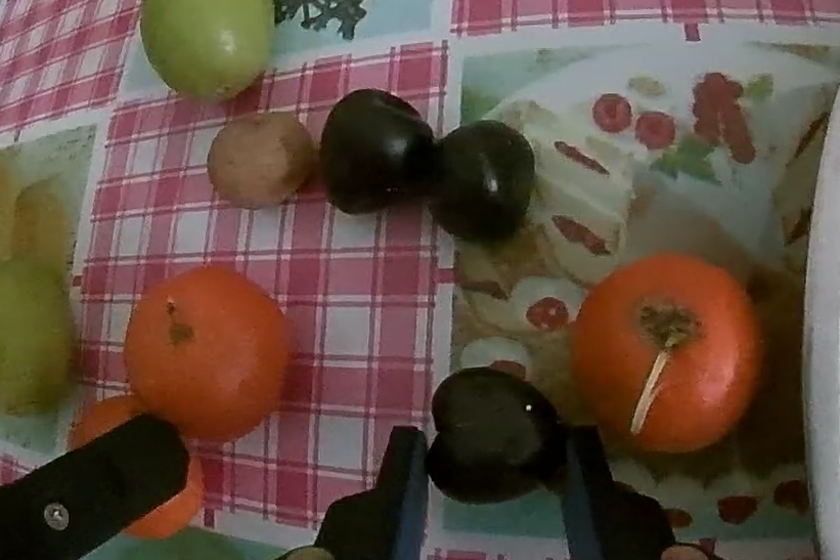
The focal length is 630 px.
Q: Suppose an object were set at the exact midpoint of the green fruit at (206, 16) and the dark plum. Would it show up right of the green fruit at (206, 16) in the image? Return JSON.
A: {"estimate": "yes"}
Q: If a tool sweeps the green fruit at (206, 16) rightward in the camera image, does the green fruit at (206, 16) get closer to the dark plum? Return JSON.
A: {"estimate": "yes"}
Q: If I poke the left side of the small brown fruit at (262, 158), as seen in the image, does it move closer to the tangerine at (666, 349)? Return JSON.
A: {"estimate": "yes"}
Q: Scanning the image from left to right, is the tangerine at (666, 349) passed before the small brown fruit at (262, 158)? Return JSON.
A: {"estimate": "no"}
